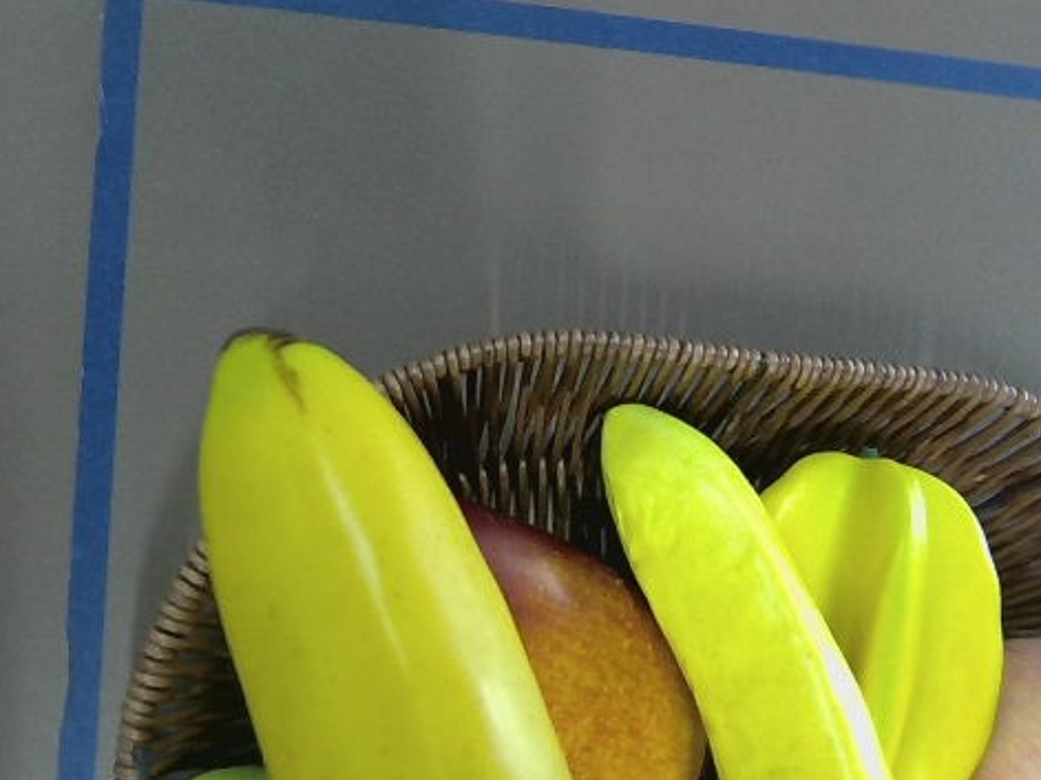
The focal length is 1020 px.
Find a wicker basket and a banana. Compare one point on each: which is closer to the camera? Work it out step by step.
Wicker basket: at (502, 409), depth ≈ 27.4 cm
Banana: at (409, 747), depth ≈ 12.9 cm
Depths: 12.9 < 27.4
Closer to the camera: banana
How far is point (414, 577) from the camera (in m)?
0.137
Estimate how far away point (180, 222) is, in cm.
28.5
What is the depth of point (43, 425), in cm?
28.0
